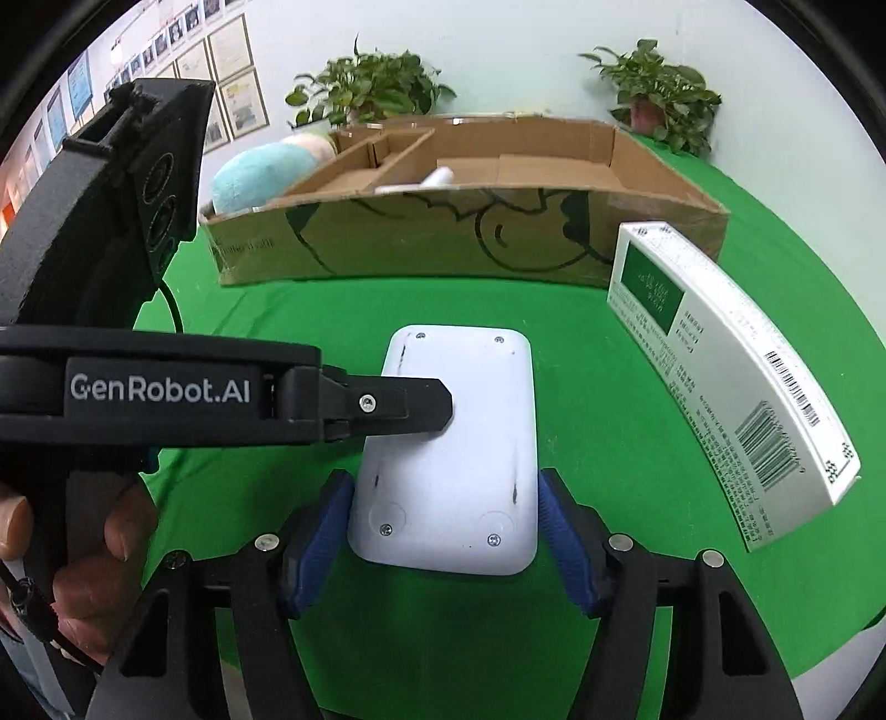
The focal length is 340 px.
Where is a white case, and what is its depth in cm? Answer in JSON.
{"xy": [450, 501], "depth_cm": 11.5}
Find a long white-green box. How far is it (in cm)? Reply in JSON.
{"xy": [730, 406], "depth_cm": 11.5}
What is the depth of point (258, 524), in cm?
13.8
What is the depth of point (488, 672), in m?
0.09
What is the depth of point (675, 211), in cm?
17.6
